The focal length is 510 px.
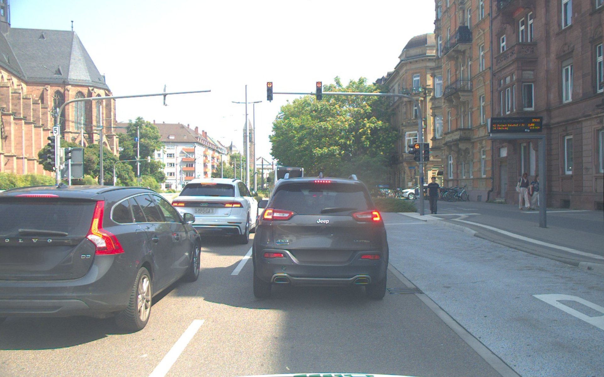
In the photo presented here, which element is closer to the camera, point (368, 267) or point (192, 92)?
point (368, 267)

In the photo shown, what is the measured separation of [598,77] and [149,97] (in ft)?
67.2

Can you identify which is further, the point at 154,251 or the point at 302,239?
the point at 302,239

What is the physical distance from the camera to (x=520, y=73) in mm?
28157

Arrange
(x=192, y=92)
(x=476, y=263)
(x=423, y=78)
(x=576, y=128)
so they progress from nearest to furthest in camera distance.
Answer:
(x=476, y=263), (x=192, y=92), (x=576, y=128), (x=423, y=78)

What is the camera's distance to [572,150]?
2550 cm

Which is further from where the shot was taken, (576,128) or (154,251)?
(576,128)

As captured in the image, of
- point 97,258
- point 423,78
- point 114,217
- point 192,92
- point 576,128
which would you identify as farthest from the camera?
point 423,78

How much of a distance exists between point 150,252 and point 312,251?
194 cm

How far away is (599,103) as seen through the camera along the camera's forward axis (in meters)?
22.9

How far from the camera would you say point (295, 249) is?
20.9 ft

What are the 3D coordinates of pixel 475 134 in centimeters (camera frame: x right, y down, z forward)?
(1270, -363, 3820)

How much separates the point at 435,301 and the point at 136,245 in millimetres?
4085

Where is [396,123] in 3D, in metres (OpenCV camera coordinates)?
(12.32, -8.16, 69.91)

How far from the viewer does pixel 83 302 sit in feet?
15.2

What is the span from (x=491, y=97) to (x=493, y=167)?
15.4ft

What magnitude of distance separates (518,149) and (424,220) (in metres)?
14.4

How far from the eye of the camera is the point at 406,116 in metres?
62.7

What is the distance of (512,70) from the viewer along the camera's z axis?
94.7 ft

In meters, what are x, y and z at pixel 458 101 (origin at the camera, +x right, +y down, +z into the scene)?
(12.18, -6.48, 40.88)

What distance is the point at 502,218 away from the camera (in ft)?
62.2

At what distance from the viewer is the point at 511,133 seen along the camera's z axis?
52.1 ft

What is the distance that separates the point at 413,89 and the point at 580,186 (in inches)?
1559
